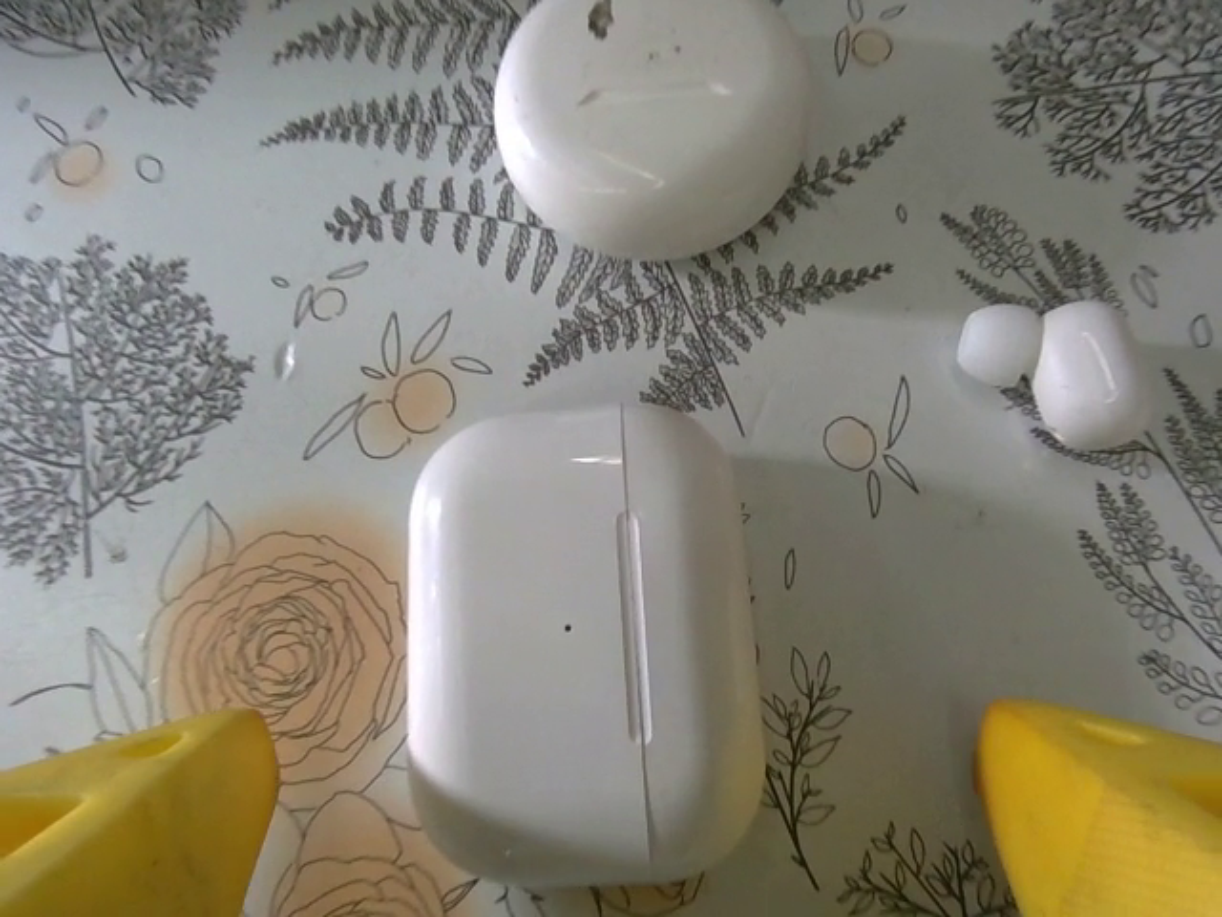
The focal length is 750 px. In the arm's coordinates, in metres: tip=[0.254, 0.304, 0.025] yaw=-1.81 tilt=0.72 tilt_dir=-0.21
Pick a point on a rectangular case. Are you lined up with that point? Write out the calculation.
Rectangular case: at (583, 660)
Spot straight below the gripper: (626, 742)
Error right in the image ≈ -0.005 m
Error up in the image ≈ 0.010 m
Image right, in the arm's axes = (cos(yaw), sin(yaw)) = (cos(-1.81), sin(-1.81)) = (-0.237, -0.972)
Image up, in the arm's axes = (-sin(yaw), cos(yaw)) = (0.972, -0.237)
Move = error right * image right + error up * image up = -0.005 * (-0.237, -0.972) + 0.010 * (0.972, -0.237) = (0.011, 0.002) m
New position = tip + move = (0.254, 0.304) + (0.011, 0.002) = (0.265, 0.306) m
Distance to move = sqrt(0.011^2 + 0.002^2) = 0.011 m
Lined up (within 0.02 m)? 0.011 < 0.02, so yes
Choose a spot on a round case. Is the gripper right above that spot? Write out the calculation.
Round case: at (650, 115)
Spot straight below the gripper: (626, 742)
Error right in the image ≈ 0.005 m
Error up in the image ≈ 0.085 m
Image right, in the arm's axes = (cos(yaw), sin(yaw)) = (cos(-1.81), sin(-1.81)) = (-0.237, -0.972)
Image up, in the arm's axes = (-sin(yaw), cos(yaw)) = (0.972, -0.237)
Move = error right * image right + error up * image up = 0.005 * (-0.237, -0.972) + 0.085 * (0.972, -0.237) = (0.081, -0.025) m
New position = tip + move = (0.254, 0.304) + (0.081, -0.025) = (0.335, 0.279) m
Distance to move = sqrt(0.081^2 + (-0.025)^2) = 0.085 m
Lined up (within 0.02 m)? 0.085 >= 0.02, so no
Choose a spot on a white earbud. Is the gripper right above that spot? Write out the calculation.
White earbud: at (1060, 373)
Spot straight below the gripper: (626, 742)
Error right in the image ≈ 0.061 m
Error up in the image ≈ 0.047 m
Image right, in the arm's axes = (cos(yaw), sin(yaw)) = (cos(-1.81), sin(-1.81)) = (-0.237, -0.972)
Image up, in the arm's axes = (-sin(yaw), cos(yaw)) = (0.972, -0.237)
Move = error right * image right + error up * image up = 0.061 * (-0.237, -0.972) + 0.047 * (0.972, -0.237) = (0.031, -0.070) m
New position = tip + move = (0.254, 0.304) + (0.031, -0.070) = (0.285, 0.234) m
Distance to move = sqrt(0.031^2 + (-0.070)^2) = 0.077 m
Lined up (within 0.02 m)? 0.077 >= 0.02, so no
